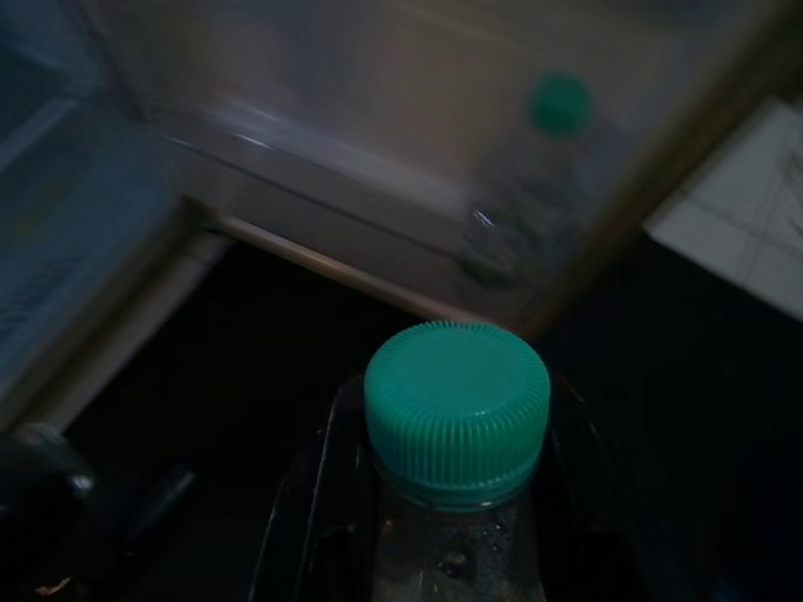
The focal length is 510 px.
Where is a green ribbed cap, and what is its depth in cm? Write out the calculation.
Location: (456, 389)
Edge pixels: (457, 322), (457, 508)
Size in pixels = 508 − 322 = 186 px
True size ≈ 2.6 cm
Distance = focal length × true size / size in pixels = 510 × 2.6 / 186 = 7.1 cm
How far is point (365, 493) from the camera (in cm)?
7.0
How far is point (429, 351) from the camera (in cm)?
7.6
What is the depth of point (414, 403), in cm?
6.9
